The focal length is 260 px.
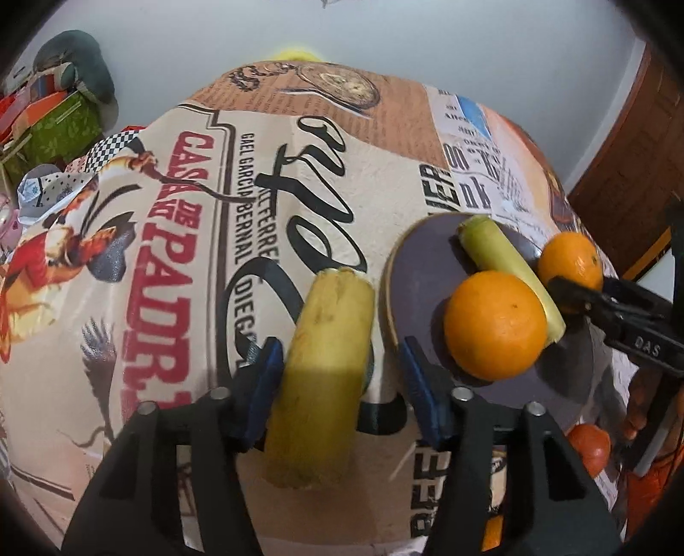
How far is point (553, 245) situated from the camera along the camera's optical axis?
0.153 meters

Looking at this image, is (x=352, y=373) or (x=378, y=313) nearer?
(x=352, y=373)

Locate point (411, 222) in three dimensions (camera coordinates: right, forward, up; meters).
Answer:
(0.057, 0.212, 0.044)

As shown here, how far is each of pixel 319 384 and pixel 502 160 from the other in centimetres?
39.1

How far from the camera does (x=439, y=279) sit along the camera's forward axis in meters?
0.165

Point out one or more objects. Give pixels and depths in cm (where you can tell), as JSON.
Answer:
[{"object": "large orange", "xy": [571, 262]}, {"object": "dark plate", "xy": [428, 261], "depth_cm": 16.9}, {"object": "wooden door", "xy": [633, 141]}]

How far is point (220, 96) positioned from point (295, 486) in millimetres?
357

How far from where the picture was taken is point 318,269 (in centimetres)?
15.3

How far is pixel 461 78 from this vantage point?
0.890 meters

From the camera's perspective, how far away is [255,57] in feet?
2.447

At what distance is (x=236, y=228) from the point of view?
0.167 meters

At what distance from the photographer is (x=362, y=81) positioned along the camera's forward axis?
1.090 ft

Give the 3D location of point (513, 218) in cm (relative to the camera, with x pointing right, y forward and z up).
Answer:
(19.1, 24.4, 6.4)

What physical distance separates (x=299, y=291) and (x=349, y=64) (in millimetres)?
1136

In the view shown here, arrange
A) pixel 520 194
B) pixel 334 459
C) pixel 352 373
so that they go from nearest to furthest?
pixel 334 459 < pixel 352 373 < pixel 520 194

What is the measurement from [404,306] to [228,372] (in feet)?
0.328

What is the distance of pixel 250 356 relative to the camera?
0.398 ft
